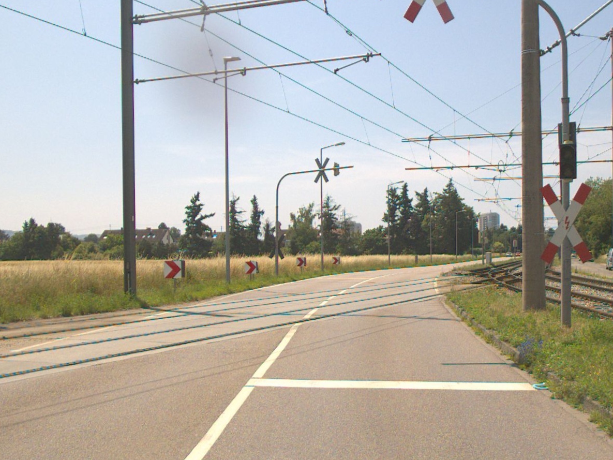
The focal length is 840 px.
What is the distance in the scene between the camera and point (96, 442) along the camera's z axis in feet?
21.4

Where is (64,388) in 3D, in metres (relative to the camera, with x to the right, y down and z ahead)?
(-2.50, 1.56, 8.79)

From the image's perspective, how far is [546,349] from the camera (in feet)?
33.5

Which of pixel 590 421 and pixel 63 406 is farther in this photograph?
pixel 63 406

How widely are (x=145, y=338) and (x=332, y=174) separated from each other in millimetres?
29309

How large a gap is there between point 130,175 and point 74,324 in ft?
21.8

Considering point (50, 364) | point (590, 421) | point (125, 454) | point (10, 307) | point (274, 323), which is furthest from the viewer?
point (10, 307)

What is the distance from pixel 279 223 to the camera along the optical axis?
1731 inches

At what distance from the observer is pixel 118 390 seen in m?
8.71

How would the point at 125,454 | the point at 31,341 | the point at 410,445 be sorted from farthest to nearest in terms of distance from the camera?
the point at 31,341, the point at 410,445, the point at 125,454

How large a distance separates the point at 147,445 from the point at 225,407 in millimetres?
1523

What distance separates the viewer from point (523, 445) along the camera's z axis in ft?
20.9

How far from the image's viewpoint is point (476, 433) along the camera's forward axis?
6.80 metres

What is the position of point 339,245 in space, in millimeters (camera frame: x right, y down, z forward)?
(2479, 1075, 62951)

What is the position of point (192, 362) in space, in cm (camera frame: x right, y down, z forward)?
(-145, 163, 1081)

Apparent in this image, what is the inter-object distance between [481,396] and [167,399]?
3184 millimetres

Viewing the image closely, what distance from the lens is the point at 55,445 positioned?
6.51 meters

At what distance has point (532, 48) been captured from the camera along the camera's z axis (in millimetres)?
16849

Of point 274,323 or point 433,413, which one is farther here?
point 274,323

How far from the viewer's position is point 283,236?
43749mm

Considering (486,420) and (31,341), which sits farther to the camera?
(31,341)

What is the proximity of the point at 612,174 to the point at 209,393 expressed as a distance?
38.0m

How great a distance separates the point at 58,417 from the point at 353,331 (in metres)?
7.99
